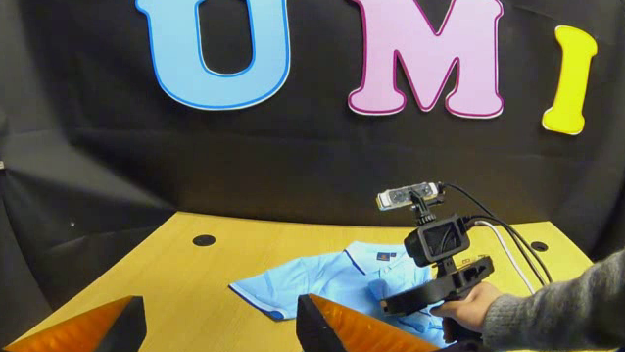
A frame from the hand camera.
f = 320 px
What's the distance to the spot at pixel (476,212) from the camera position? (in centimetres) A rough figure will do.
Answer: 74 cm
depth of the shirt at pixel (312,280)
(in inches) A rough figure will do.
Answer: 23 in
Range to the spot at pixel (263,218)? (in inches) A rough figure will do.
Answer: 31 in
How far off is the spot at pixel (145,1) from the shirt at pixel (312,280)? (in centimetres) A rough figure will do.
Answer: 74 cm
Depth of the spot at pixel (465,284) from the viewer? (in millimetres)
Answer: 321 mm
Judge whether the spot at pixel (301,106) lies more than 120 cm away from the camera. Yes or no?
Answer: No
